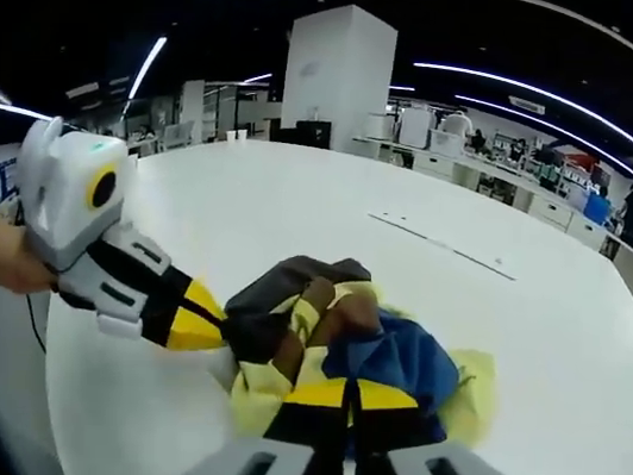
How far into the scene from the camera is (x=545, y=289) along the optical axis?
27.8cm

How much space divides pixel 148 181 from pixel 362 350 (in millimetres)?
869

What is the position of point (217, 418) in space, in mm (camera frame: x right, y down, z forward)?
(-75, 122, 132)

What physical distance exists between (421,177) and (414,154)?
4.702 ft

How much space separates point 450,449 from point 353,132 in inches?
115.28

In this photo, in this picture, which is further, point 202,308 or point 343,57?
point 343,57

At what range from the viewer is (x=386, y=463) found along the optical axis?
0.04 m

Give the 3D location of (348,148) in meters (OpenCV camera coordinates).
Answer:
(0.335, -1.019, 2.707)

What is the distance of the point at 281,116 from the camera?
115.30 inches

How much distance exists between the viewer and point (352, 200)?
21.70 inches

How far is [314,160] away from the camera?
0.98m

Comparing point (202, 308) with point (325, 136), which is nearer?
point (202, 308)

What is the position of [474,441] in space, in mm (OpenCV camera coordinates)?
(109, 144, 107)

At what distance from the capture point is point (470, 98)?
171.23 inches

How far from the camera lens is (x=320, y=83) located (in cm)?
247.0

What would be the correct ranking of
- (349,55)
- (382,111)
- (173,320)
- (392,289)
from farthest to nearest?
(382,111) > (349,55) > (392,289) > (173,320)

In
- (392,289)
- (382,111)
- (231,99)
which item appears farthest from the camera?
(231,99)

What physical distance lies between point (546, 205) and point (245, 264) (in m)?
2.23

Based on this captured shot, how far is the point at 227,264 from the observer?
303mm

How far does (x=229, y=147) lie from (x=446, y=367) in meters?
1.51

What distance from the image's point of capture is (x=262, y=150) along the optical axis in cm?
120.2

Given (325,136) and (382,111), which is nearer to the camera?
(325,136)

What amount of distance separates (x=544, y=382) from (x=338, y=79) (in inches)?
113.31
